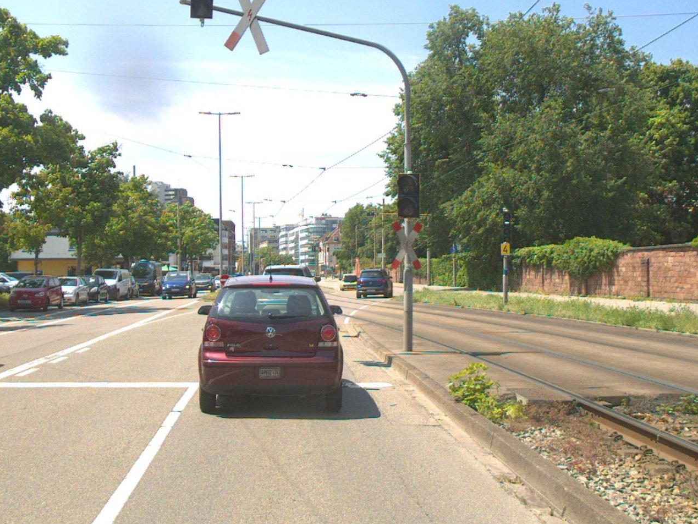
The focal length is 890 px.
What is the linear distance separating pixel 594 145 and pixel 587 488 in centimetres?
5096

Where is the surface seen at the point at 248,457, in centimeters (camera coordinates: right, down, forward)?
(-84, 155, 735)

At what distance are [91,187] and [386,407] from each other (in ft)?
162

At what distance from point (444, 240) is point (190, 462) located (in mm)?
56099

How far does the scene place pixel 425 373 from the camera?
40.6 ft

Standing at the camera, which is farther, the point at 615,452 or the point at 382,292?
the point at 382,292

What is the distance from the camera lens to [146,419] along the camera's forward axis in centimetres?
919

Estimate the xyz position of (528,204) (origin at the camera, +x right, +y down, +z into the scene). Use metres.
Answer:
(10.71, -3.28, 53.96)

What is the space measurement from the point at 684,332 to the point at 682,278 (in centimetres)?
1465

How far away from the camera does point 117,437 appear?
26.8 ft

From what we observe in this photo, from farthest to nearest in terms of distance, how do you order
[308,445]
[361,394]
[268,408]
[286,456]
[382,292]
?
[382,292], [361,394], [268,408], [308,445], [286,456]

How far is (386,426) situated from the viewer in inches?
356

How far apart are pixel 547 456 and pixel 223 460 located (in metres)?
2.66

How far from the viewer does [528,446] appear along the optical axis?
735cm

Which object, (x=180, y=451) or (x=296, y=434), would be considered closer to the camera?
(x=180, y=451)

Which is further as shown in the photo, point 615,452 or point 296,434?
point 296,434

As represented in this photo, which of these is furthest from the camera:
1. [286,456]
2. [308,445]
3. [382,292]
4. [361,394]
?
[382,292]

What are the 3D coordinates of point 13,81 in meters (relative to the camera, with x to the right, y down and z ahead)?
(-15.57, -7.97, 40.46)

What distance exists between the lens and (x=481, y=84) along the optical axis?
58.2m

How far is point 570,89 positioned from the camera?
55630 mm

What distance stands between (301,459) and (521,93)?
51.9 metres

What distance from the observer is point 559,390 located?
10.6 meters

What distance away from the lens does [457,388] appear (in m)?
9.88
